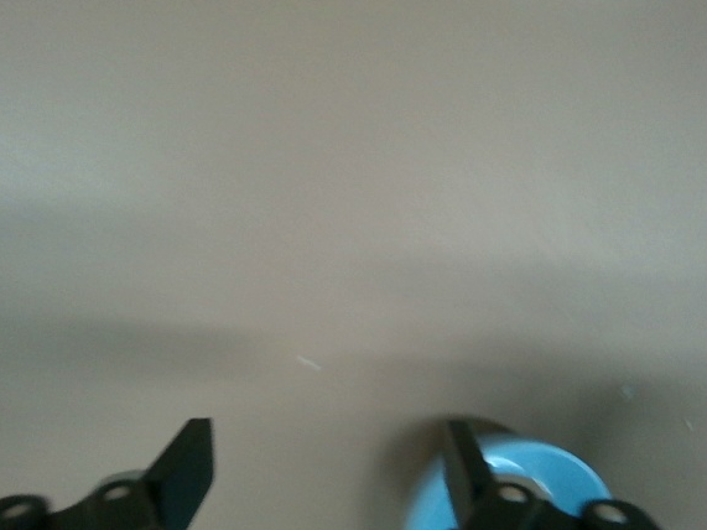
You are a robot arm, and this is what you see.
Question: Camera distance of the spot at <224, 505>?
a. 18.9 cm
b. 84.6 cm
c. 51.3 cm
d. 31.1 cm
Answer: d

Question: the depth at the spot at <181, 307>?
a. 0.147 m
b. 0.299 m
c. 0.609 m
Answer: b

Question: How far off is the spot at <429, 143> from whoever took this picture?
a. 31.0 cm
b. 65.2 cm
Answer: a

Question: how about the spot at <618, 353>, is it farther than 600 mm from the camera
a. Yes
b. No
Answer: b

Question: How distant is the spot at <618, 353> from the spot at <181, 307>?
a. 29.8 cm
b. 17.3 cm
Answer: a

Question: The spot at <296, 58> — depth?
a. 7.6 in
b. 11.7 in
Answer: b

